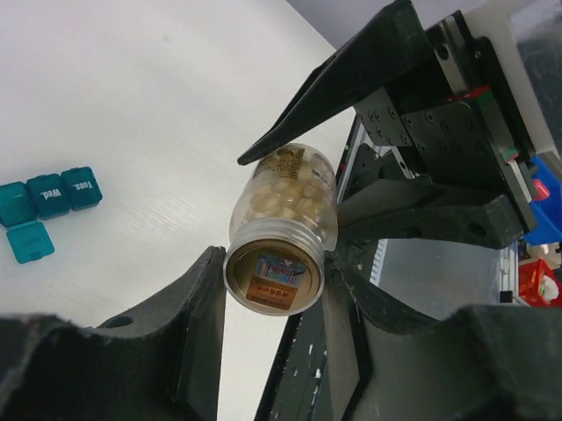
What's farther from the viewpoint: the surface at (415, 36) or the surface at (428, 244)?
a: the surface at (415, 36)
b: the surface at (428, 244)

b

Check which of the surface at (133, 274) and the surface at (471, 39) is farther from the camera.
a: the surface at (471, 39)
b: the surface at (133, 274)

b

What is the distance between the camera and the surface at (490, 252)?
a: 38.0cm
b: 81.9cm
c: 8.2cm
d: 17.6cm

b

Order the surface at (294, 49) and the surface at (320, 262) by distance to the camera: which is closest?
a: the surface at (294, 49)
b: the surface at (320, 262)

b

What's the as-the-crow-flies distance from the surface at (133, 274) to the surface at (428, 244)?
a: 55.0cm
b: 33.8cm
c: 89.6cm

a

Straight-line distance, the surface at (490, 252) to the surface at (294, 49)?
a: 64.8cm
b: 131.4cm

a

